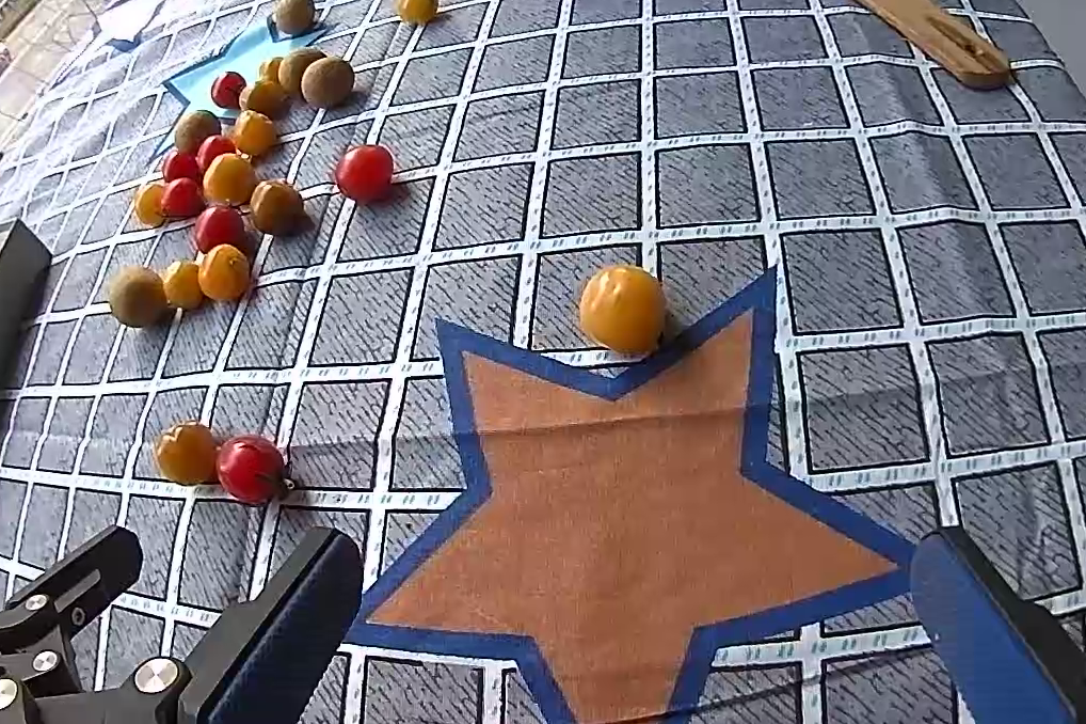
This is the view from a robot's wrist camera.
Spin the picture a full turn in its own plane. Which side of the orange star is the red cherry tomato at (250, 463) on then, right or left? Answer in JSON. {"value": "left"}
Hauling the orange star over to the red cherry tomato at (250, 463), which side of the orange star is the leading side, right or left? Answer in JSON. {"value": "left"}
When handing tools across in bottom-to-top image order, which of the orange star or the yellow tomato at (623, 309) passes over last? Answer in JSON. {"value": "the yellow tomato"}
